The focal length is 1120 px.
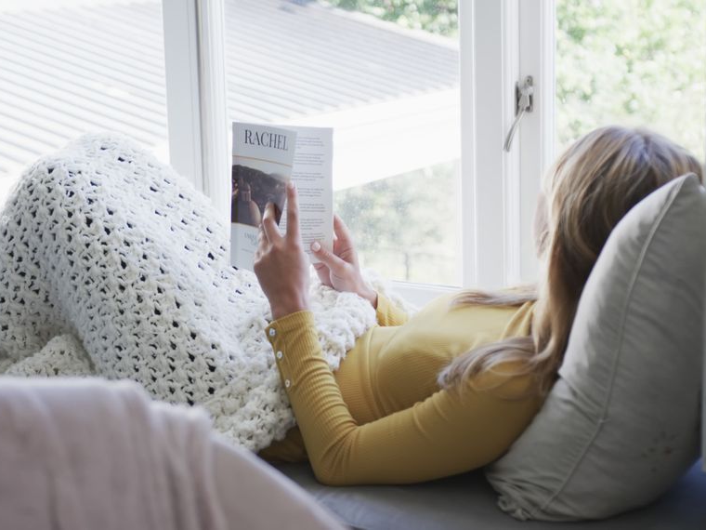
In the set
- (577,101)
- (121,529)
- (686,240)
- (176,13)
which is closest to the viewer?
(121,529)

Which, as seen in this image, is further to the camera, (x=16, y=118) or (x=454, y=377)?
(x=16, y=118)

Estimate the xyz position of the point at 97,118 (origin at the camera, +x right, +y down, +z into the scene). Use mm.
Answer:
(-660, -377, 2884)

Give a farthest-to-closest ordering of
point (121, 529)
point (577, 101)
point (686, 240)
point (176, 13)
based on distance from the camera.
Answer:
point (176, 13)
point (577, 101)
point (686, 240)
point (121, 529)

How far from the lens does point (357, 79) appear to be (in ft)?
7.95

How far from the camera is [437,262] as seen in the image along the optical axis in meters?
2.36

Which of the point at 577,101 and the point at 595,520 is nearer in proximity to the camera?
the point at 595,520

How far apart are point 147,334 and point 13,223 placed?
0.33 meters

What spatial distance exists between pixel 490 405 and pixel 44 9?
1.97 meters

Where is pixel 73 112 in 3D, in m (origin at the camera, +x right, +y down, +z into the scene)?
(-0.73, -0.40, 2.93)

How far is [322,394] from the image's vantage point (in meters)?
1.67

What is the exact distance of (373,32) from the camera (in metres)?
2.35

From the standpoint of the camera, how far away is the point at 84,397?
690 mm

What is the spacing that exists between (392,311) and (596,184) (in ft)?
2.05

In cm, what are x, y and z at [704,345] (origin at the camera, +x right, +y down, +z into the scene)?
(44, 10, 139)

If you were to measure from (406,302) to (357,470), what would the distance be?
64 cm

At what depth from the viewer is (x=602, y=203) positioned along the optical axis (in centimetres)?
151

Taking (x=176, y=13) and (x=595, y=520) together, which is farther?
(x=176, y=13)

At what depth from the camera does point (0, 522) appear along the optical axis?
0.65 m

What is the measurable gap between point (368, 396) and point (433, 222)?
0.70 meters

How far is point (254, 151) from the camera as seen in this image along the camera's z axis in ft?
5.93

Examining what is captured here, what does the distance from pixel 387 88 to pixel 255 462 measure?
171cm

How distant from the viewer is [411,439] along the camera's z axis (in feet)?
5.09
